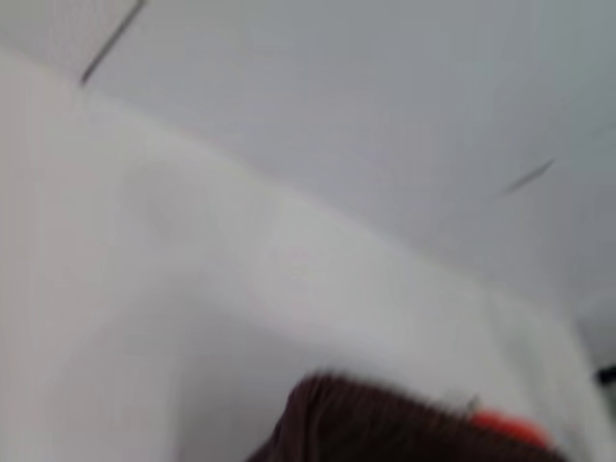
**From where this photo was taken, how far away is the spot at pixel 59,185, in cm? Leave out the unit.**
33.4

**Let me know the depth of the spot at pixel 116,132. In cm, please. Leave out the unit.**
38.8

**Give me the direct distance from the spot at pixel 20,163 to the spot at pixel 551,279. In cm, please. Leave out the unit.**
62.9

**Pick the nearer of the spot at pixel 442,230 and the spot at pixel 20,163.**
spot at pixel 20,163

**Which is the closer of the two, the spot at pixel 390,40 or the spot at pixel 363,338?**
spot at pixel 390,40

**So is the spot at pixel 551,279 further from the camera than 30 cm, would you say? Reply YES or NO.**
YES

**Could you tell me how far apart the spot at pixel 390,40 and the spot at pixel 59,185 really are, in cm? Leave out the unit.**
22.5

